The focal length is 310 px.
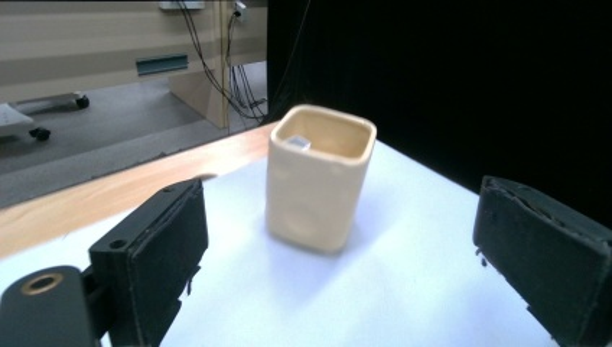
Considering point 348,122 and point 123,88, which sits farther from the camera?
point 123,88

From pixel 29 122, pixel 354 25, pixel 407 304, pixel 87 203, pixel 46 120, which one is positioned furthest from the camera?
pixel 46 120

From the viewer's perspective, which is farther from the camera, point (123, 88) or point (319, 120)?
point (123, 88)

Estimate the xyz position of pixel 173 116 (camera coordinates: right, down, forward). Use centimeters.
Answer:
(-72.8, -31.4, 171.5)

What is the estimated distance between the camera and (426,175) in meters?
0.43

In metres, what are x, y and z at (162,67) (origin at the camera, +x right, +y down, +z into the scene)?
(-0.602, -0.444, 1.300)

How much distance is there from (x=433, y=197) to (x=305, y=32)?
1.01 metres

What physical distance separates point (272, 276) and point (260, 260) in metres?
0.02

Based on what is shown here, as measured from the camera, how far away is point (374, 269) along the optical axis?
29.1 centimetres

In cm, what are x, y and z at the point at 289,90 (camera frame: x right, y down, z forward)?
(-7.6, -36.6, 137.7)

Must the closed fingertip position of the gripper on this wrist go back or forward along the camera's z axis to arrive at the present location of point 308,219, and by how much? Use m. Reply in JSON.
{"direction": "forward", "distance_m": 0.155}

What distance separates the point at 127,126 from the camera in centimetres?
158.1

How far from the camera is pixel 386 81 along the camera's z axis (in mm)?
1030

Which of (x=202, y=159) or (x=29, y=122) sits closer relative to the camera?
(x=202, y=159)

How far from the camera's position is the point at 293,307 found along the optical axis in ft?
0.83

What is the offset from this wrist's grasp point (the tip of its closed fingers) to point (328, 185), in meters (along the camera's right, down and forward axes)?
(0.007, 0.002, 0.130)

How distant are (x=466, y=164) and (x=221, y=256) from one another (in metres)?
0.85

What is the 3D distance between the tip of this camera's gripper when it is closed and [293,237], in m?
0.18

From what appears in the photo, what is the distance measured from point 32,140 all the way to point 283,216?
5.424 feet

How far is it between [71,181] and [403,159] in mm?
1308

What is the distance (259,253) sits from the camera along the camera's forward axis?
290 mm

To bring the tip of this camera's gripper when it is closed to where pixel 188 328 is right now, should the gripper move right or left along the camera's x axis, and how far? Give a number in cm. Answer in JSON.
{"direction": "left", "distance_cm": 9.6}

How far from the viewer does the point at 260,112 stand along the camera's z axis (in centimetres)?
182.0

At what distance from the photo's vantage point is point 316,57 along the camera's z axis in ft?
4.01

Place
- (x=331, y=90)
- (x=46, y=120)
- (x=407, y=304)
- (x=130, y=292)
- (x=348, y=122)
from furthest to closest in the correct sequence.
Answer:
(x=46, y=120) → (x=331, y=90) → (x=348, y=122) → (x=407, y=304) → (x=130, y=292)

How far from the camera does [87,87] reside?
115.0 cm

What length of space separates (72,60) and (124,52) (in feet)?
0.56
